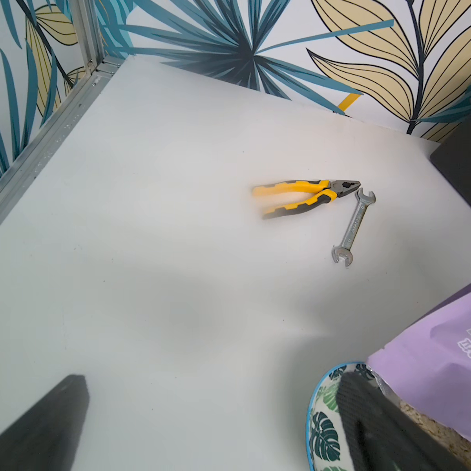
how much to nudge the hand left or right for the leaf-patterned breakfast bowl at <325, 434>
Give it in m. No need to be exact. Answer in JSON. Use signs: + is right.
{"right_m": 0.09}
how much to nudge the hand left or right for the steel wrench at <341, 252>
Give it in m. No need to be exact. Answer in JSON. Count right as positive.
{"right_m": 0.18}
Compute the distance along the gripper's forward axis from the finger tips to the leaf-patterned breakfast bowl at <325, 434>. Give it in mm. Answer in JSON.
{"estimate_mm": 56}
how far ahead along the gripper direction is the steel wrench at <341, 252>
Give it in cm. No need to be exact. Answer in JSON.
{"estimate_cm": 24}
